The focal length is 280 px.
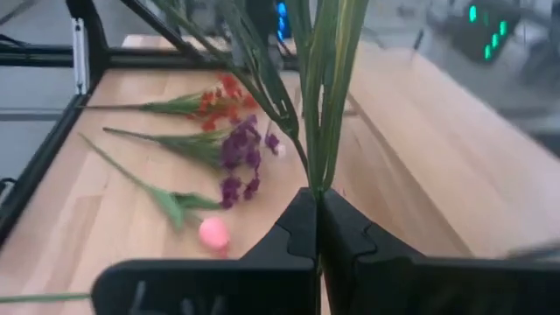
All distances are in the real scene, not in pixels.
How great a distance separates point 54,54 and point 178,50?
0.271 meters

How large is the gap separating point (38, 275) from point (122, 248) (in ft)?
0.284

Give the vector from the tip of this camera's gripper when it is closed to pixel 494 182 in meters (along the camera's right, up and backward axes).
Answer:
(0.223, -0.011, -0.194)

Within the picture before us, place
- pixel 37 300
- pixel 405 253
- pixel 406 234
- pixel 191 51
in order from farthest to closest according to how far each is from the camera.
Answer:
1. pixel 191 51
2. pixel 406 234
3. pixel 37 300
4. pixel 405 253

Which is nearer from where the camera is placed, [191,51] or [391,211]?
[391,211]

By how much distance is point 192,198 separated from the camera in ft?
1.347

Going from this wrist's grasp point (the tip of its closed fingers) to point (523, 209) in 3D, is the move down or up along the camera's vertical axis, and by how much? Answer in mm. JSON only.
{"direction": "down", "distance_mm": 36}

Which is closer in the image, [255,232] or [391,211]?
[255,232]

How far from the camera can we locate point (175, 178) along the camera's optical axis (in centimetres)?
44.1

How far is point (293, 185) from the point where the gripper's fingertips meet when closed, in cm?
35.1

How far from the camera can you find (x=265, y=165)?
1.582 ft

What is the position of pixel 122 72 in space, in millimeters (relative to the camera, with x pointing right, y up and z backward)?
(-357, 189, -641)

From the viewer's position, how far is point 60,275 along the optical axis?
0.322 m

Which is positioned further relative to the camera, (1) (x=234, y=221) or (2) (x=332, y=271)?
(1) (x=234, y=221)

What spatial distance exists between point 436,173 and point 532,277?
303 mm

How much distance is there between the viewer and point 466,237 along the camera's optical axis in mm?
247

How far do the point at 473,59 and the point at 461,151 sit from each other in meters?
3.343

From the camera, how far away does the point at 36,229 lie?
1.174 feet

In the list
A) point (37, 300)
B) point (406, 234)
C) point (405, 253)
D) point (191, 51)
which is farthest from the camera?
point (191, 51)

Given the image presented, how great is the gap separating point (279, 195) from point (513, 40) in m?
3.595

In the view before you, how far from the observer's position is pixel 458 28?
120.10 inches

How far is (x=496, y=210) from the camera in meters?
0.274

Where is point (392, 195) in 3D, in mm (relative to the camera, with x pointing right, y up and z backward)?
(188, -67, -467)

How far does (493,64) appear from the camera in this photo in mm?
2864

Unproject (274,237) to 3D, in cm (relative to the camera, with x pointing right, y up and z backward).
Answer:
(-0.1, -2.0, -6.8)

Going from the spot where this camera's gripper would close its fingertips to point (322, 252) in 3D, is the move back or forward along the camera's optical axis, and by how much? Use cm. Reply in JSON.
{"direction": "back", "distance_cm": 2.9}

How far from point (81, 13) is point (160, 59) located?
0.165 metres
